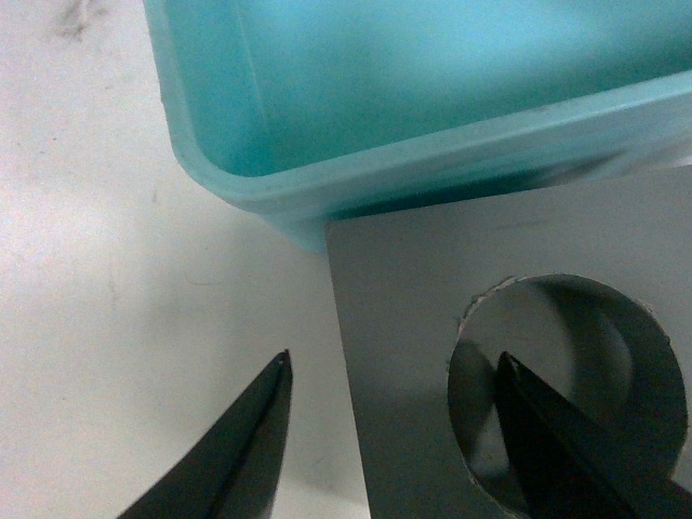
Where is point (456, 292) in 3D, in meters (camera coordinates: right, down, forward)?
(0.024, 0.006, 0.092)

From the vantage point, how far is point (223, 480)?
0.06 metres

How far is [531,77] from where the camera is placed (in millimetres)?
186

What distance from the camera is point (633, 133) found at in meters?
0.09

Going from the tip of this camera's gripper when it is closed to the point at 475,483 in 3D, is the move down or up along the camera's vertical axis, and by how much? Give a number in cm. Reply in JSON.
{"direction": "down", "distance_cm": 2.2}

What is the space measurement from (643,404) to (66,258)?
0.653ft

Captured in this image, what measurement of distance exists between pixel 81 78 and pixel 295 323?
5.61 inches

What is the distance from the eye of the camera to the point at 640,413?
96 millimetres

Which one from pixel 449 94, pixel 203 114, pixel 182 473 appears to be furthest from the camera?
pixel 449 94

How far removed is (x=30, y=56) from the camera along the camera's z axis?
0.616 ft

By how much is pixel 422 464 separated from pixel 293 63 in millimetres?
165

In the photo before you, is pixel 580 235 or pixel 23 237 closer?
pixel 580 235

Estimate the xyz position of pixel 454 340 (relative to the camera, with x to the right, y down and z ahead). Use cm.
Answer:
(2.3, 1.5, 9.0)

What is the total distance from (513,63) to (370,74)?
0.06 m

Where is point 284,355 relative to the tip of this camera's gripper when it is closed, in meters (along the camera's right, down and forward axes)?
(-0.023, 0.000, 0.002)

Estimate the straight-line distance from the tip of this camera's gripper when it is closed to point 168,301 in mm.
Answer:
106

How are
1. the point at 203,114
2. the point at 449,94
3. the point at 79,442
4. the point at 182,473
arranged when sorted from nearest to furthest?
1. the point at 182,473
2. the point at 203,114
3. the point at 79,442
4. the point at 449,94

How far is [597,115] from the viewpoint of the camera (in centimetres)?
7.4

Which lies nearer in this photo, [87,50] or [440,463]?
[440,463]

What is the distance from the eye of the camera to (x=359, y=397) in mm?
88

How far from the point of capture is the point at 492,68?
0.19m

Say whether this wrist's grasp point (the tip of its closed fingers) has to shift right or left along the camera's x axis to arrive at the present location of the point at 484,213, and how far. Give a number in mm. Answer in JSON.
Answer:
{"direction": "right", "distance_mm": 22}

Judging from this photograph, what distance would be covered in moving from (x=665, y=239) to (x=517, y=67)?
0.12 m

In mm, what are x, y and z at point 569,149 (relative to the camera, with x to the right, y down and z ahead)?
(48, -25, 93)

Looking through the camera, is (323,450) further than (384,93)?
No

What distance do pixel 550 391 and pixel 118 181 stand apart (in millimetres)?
176

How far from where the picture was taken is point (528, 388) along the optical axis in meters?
0.09
